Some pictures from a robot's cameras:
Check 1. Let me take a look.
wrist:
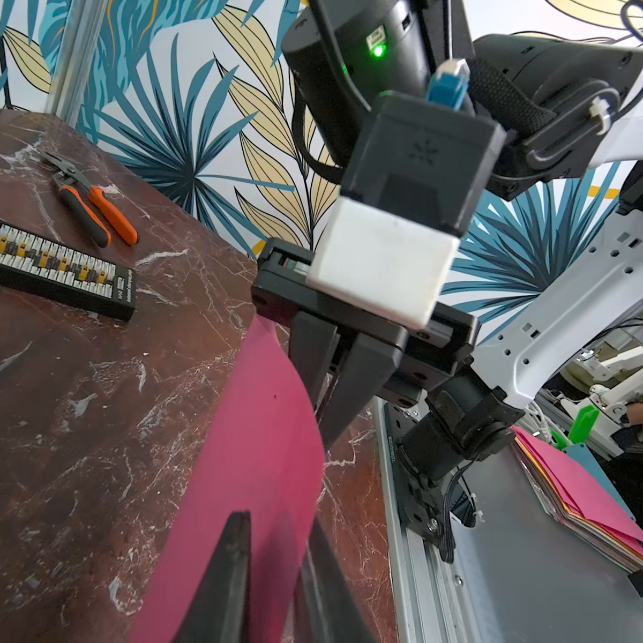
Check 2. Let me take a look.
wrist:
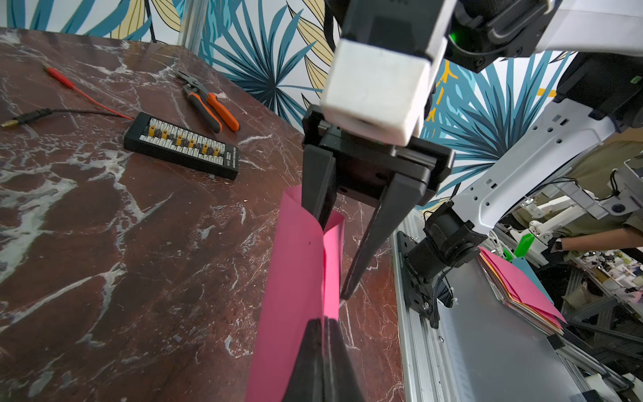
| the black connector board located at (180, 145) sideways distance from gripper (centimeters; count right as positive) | -21 |
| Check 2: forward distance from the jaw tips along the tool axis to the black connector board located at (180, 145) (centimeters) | 27 |
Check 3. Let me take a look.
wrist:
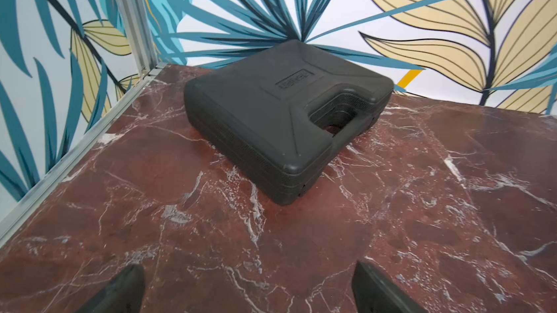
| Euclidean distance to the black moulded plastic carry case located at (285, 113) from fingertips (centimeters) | 18 |
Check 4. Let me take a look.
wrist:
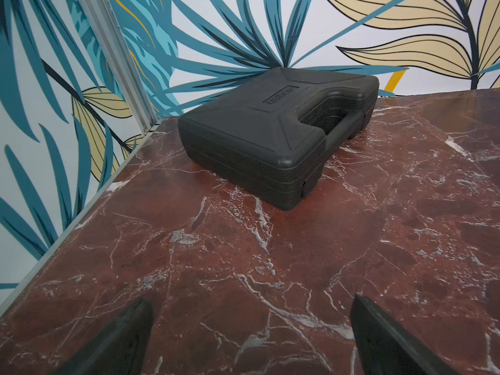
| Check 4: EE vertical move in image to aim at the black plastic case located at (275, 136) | up |
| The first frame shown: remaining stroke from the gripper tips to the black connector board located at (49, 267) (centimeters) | 26 |
